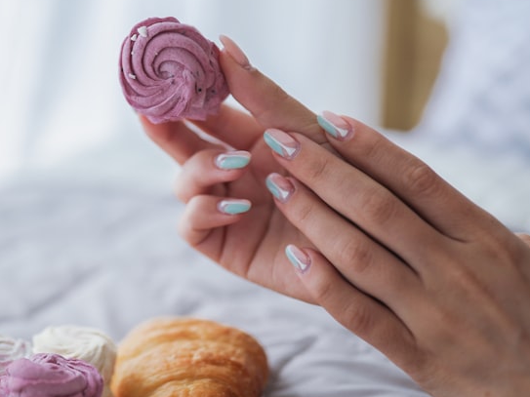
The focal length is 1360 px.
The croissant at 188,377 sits 757mm from the camera.
